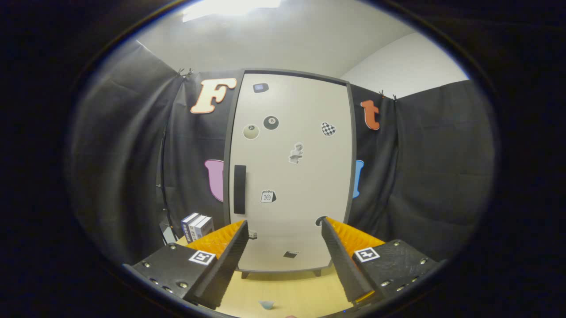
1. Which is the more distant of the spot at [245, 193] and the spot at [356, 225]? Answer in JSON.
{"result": "spot at [356, 225]"}
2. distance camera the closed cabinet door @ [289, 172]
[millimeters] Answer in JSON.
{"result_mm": 381}
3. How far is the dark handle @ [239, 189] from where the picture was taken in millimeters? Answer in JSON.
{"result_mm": 353}
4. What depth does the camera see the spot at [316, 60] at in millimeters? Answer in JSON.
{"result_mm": 1486}
